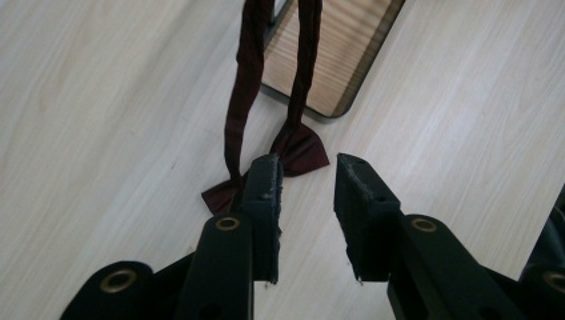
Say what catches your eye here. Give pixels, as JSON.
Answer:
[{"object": "bow tie", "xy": [303, 146]}]

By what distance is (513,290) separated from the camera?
61mm

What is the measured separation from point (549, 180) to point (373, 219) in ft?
1.048

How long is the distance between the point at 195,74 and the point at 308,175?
150mm

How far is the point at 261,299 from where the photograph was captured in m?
0.270

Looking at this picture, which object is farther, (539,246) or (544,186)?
(539,246)

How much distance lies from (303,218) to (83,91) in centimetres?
24.8

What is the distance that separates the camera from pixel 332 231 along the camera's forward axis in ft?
0.905

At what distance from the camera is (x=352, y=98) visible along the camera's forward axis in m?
0.272

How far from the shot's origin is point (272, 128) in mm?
282

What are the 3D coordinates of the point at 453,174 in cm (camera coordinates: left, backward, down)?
(-16.8, -28.3, 1.4)

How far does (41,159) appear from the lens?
27.6 cm

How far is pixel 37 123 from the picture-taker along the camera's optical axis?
0.915 feet

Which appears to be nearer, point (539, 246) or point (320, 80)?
point (320, 80)

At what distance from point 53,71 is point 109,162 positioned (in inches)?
4.23

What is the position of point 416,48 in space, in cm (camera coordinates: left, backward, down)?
(-13.6, -29.2, -11.3)

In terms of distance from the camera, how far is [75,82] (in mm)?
283
